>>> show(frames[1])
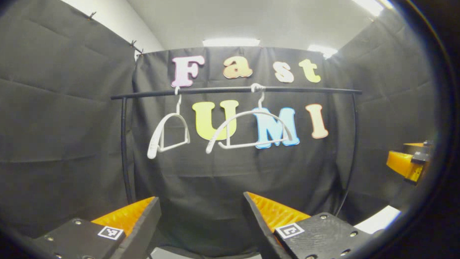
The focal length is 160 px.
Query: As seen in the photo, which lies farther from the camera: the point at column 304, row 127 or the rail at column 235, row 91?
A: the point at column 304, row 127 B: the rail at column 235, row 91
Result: A
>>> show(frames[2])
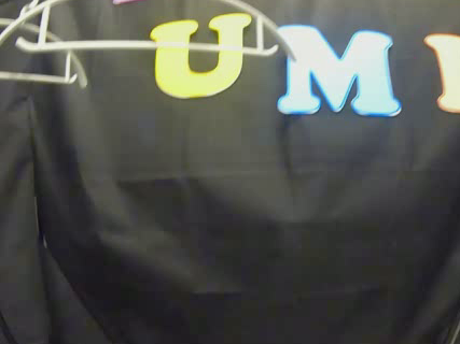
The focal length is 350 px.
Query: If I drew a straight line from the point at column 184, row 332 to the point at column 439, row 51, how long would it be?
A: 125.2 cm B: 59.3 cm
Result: A
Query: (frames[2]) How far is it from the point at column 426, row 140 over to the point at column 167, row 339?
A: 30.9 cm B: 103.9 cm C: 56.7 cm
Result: B
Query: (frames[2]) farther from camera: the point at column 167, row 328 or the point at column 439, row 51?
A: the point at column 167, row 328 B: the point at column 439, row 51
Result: A
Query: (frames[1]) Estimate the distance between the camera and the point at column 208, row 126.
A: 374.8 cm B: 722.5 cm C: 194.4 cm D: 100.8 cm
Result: D
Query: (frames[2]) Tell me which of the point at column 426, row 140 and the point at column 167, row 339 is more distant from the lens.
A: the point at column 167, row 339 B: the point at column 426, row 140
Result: A
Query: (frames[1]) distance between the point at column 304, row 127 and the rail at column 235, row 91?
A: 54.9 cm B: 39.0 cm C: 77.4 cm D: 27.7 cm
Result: C
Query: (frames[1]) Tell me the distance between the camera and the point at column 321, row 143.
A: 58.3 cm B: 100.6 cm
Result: B
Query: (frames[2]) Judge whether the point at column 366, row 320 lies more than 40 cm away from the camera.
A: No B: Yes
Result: B
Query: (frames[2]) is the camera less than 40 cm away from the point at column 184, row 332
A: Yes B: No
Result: B
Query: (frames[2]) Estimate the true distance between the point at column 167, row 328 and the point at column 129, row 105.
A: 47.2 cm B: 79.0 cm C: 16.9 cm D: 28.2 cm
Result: B
